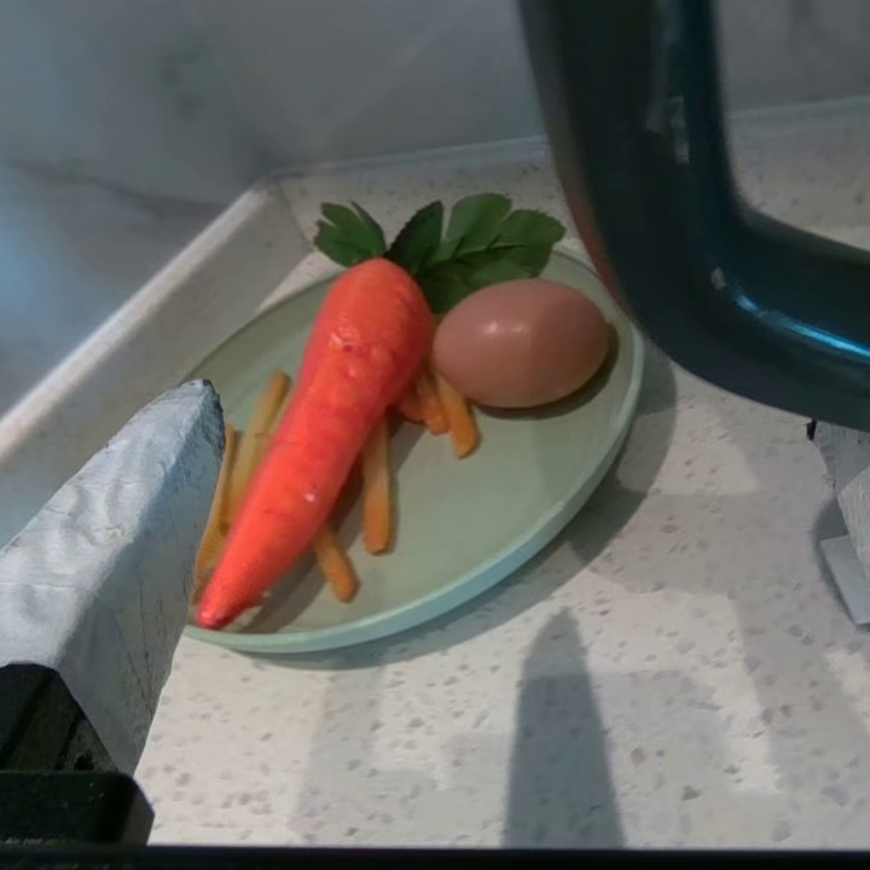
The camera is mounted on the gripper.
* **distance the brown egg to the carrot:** 68 mm
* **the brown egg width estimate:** 45 mm
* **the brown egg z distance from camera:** 265 mm
